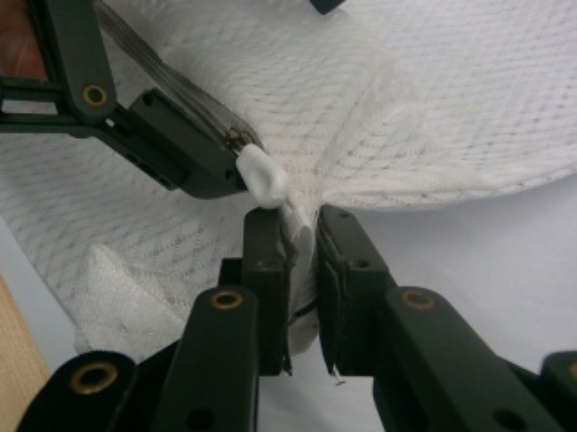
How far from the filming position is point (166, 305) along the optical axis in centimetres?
11.5

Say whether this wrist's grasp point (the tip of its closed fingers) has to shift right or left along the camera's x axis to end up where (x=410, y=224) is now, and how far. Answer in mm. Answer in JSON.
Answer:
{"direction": "right", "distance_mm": 48}

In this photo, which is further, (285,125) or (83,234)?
(83,234)

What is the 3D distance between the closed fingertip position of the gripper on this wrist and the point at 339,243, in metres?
0.03

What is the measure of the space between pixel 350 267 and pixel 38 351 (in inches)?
5.14

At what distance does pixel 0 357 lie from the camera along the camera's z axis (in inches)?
5.45

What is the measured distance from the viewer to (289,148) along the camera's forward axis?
0.10 meters

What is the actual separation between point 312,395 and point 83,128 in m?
0.11

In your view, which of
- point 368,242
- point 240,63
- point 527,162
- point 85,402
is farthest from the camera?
point 527,162

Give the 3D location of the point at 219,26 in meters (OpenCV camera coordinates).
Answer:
(-0.028, -0.076, 0.154)

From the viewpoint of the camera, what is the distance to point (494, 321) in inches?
5.87

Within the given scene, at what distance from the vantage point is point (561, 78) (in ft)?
0.60

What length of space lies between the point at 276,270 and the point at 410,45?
0.17 m

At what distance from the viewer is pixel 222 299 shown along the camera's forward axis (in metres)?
0.07

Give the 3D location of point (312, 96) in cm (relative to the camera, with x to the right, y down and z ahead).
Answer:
(0.7, -3.7, 12.0)

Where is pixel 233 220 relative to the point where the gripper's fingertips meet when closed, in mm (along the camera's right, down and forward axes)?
(-20, -5, 17)

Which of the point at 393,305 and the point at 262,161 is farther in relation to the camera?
the point at 262,161

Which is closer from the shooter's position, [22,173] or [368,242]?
[368,242]

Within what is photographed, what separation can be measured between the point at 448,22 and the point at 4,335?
0.818 ft

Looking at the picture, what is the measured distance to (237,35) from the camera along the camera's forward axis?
0.507ft

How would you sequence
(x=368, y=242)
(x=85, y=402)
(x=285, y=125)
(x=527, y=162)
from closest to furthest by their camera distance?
(x=85, y=402)
(x=368, y=242)
(x=285, y=125)
(x=527, y=162)

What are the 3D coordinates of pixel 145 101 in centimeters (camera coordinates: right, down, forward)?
(-3.8, -3.0, 10.0)

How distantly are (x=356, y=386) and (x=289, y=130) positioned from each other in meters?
0.09

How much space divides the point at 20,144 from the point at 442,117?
192mm

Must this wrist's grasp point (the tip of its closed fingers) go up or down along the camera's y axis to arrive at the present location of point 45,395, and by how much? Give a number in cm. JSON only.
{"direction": "down", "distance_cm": 1.8}

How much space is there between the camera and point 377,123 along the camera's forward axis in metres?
0.14

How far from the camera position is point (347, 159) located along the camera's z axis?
12.3 cm
